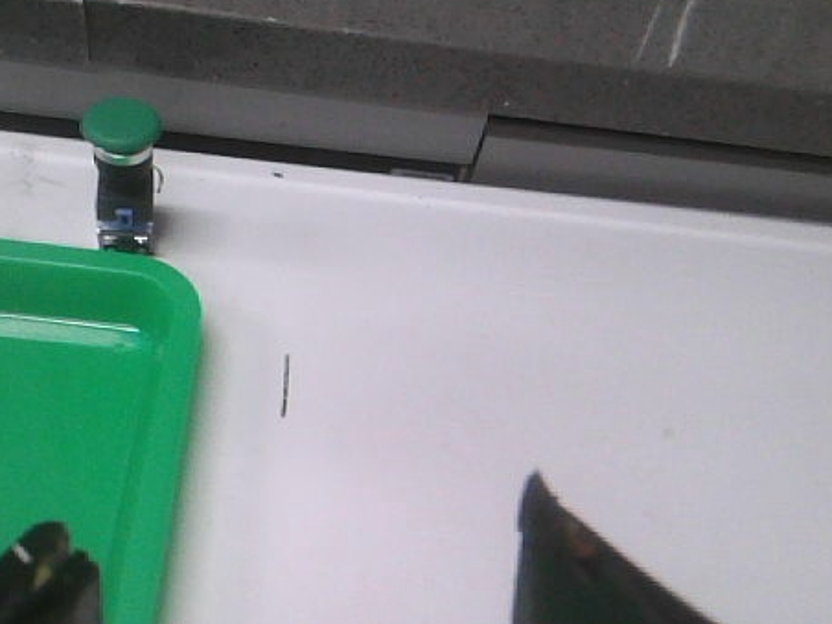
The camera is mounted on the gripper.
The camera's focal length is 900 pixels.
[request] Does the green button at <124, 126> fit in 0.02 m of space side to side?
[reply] No
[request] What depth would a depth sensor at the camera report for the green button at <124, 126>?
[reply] About 0.437 m.
